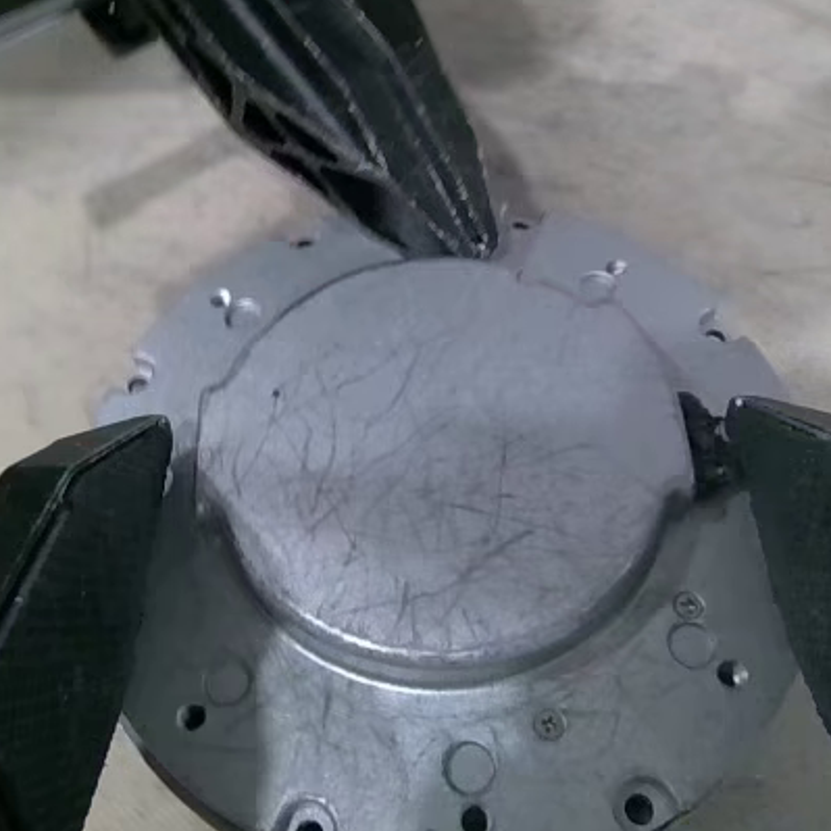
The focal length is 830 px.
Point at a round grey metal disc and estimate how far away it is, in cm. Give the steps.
Position in the image: (446, 457)
Edge pixels: (248, 571), (654, 354)
Size in the image = sqrt((654 - 248)**2 + (571 - 354)**2) = 460 px
Actual size ~ 5.7 cm
Depth = focal length * actual size / size in the image = 830 * 5.7 / 460 = 10.3 cm
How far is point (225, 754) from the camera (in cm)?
8.7
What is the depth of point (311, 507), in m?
0.096
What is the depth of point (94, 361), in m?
0.174
